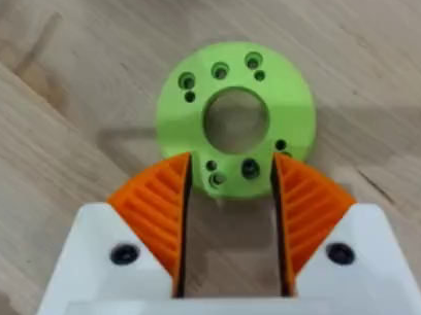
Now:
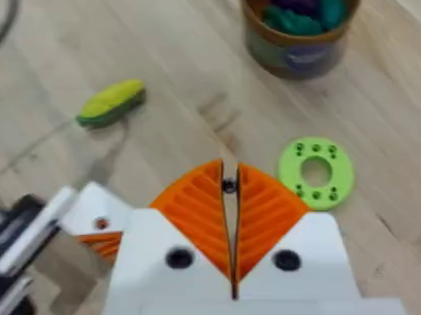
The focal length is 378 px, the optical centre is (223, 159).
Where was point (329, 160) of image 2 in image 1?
[255, 87]
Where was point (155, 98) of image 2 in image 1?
out of view
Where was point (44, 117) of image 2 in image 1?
out of view
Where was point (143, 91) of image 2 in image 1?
out of view
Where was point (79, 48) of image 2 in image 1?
out of view
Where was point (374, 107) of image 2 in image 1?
out of view
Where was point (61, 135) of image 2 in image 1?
out of view
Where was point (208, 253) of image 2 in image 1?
on the gripper
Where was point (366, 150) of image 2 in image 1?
[329, 46]
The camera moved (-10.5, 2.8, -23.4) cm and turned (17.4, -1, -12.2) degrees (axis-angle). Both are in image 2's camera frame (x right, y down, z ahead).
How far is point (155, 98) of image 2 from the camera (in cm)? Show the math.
Same point in image 1: out of view, so can't triangulate
Depth by eye ≈ 48.9 cm
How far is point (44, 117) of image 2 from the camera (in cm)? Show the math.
Same point in image 1: out of view, so can't triangulate
Depth by eye ≈ 48.3 cm
